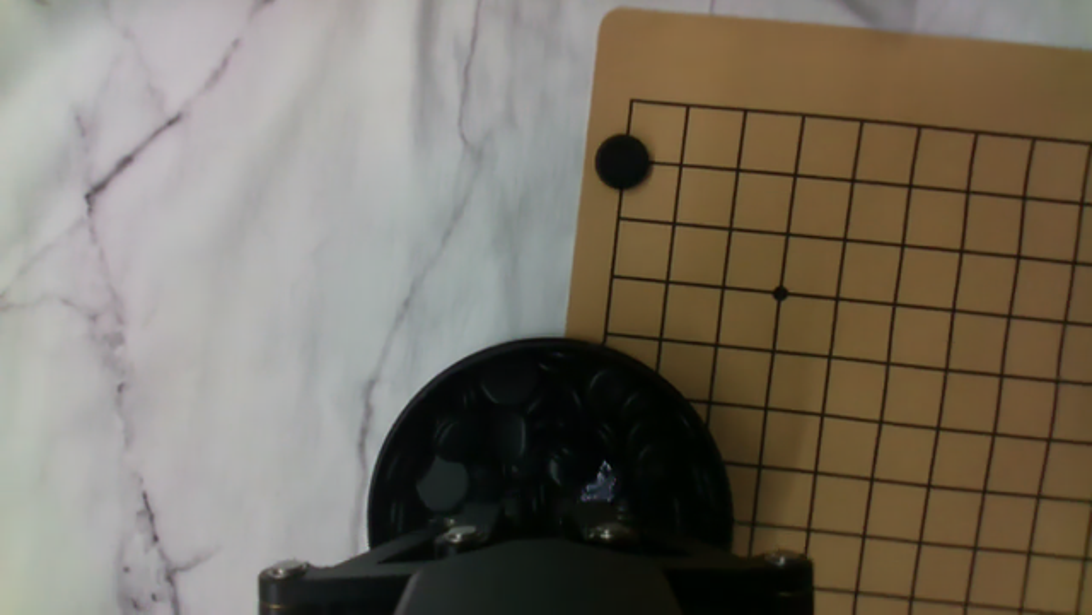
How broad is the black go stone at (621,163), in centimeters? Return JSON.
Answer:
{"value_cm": 2}
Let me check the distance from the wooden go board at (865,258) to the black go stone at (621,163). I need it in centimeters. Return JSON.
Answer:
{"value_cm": 10}
